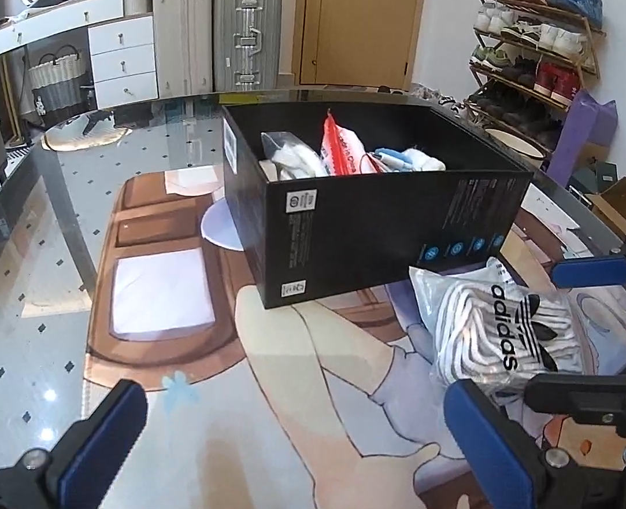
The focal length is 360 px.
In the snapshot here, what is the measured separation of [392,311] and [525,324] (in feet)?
0.244

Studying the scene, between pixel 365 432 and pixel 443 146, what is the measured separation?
22.8cm

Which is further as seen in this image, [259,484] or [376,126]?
[376,126]

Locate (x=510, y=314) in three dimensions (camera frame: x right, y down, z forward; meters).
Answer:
(0.099, 0.028, 0.156)

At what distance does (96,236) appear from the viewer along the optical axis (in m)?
0.224

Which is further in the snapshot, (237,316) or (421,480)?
(237,316)

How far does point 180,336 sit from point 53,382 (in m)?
0.074

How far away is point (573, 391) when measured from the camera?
0.104 metres

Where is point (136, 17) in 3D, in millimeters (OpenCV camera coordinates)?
(-851, -1203, 1317)

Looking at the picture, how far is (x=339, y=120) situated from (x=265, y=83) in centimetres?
173.2

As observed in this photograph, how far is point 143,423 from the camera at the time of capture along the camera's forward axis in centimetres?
9.6

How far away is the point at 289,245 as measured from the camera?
16.0 centimetres

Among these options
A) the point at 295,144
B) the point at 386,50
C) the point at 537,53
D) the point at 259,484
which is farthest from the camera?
the point at 386,50

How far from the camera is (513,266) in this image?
23.9 cm

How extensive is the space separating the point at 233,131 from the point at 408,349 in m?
0.153

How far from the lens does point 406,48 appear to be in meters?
2.300

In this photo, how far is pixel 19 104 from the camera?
1499mm

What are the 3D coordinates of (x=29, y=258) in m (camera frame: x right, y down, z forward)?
(-0.210, -0.001, 0.202)

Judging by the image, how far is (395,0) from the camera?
2.018 metres

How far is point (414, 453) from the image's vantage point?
0.427 ft

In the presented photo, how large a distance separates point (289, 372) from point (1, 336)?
0.178 meters

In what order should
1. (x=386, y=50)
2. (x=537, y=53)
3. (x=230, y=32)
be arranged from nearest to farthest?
(x=537, y=53), (x=230, y=32), (x=386, y=50)

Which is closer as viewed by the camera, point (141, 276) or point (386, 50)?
point (141, 276)
